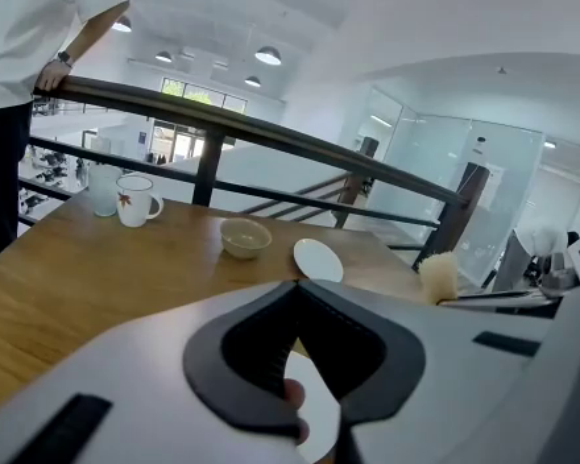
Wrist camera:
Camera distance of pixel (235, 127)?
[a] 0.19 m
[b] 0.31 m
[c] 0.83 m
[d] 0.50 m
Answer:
[d] 0.50 m
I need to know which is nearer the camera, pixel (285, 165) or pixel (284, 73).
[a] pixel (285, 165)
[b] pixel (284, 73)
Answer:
[a] pixel (285, 165)
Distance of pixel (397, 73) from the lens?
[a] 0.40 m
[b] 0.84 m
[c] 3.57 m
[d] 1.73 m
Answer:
[d] 1.73 m
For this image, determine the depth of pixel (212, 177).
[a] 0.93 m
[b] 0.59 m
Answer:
[b] 0.59 m
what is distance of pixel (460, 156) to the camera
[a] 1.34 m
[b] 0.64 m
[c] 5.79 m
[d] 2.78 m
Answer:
[d] 2.78 m
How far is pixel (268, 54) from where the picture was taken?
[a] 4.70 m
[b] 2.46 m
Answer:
[b] 2.46 m
